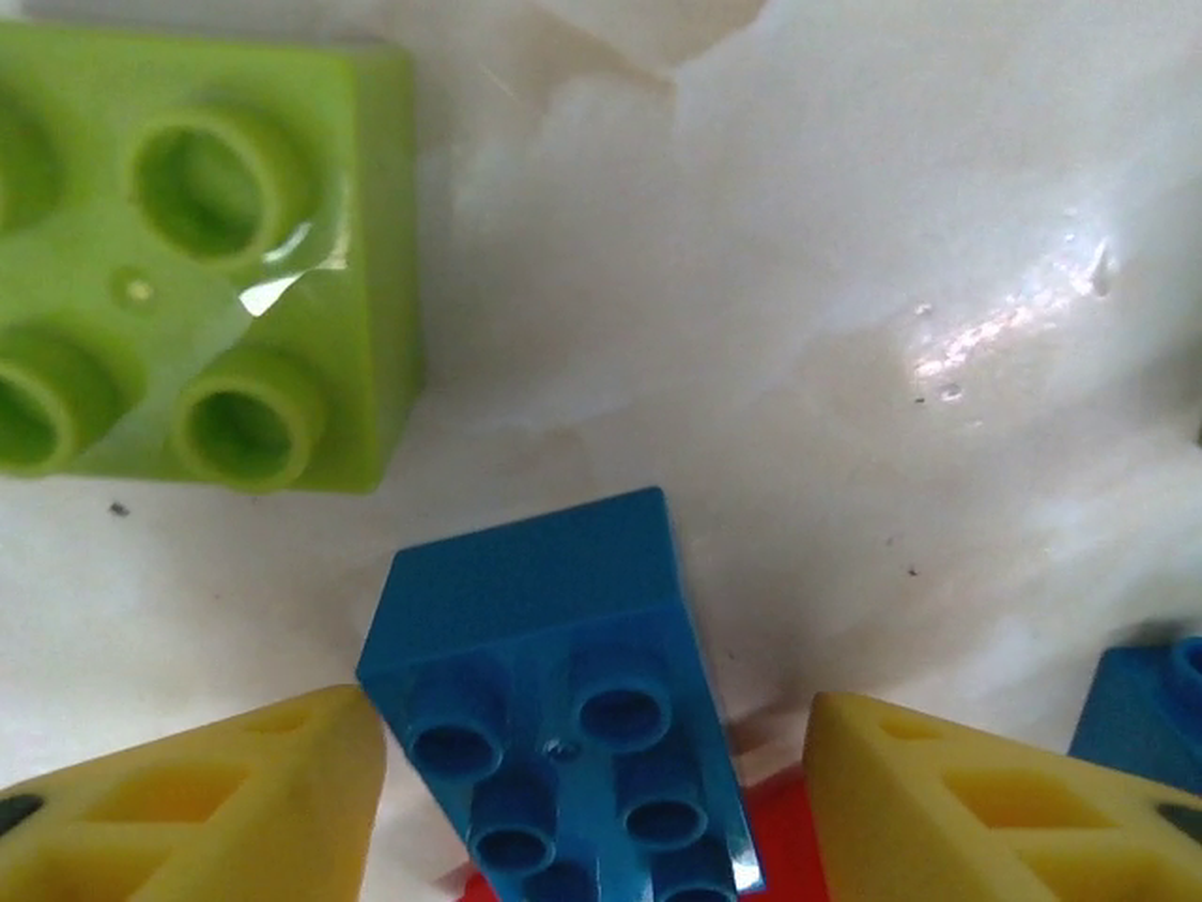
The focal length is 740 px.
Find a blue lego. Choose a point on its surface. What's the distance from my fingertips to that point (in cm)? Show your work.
Where the fingertips would meet: pixel (594, 727), depth ≈ 9.4 cm
Blue lego: pixel (532, 671), depth ≈ 6.9 cm
Forward = object depth - fingertip depth = 6.9 - 9.4 = -2.5 cm
Right of the fingertips ≈ -0.6 cm
Down from the fingertips ≈ -1.4 cm
Distance = √(forward² + right² + down²) = √((-2.5)² + (-0.6)² + (-1.4)²) = 2.9 cm
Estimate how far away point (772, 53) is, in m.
0.06
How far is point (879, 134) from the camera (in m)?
0.06
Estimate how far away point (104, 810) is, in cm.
6.4
